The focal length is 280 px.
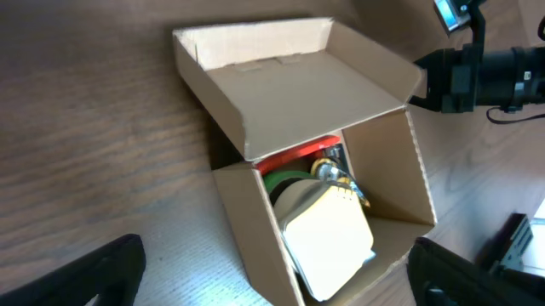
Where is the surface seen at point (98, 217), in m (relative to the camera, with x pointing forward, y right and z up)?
(0.230, -0.147, -0.053)

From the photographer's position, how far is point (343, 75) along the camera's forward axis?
312 millimetres

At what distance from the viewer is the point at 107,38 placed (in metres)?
0.242

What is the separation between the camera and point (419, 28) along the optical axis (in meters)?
0.488

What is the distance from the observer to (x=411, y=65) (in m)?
0.279

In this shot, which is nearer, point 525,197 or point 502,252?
point 502,252

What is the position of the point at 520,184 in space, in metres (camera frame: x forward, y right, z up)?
(0.664, 0.600, -0.074)

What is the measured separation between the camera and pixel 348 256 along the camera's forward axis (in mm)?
225

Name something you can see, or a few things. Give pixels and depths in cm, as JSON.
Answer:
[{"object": "container", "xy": [255, 229], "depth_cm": 23.0}, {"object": "green tape roll", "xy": [285, 180], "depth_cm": 26.0}]

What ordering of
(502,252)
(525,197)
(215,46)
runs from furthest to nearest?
(525,197), (502,252), (215,46)

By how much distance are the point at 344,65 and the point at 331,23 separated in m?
0.055

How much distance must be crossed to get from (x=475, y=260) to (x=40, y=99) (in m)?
0.705

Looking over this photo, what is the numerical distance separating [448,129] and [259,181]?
469 millimetres

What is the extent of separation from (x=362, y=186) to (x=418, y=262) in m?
0.291

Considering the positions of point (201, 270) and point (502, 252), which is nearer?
point (201, 270)

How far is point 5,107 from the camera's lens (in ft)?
0.673

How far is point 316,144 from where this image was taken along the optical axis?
12.61 inches

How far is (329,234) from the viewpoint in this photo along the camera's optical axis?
0.218 meters
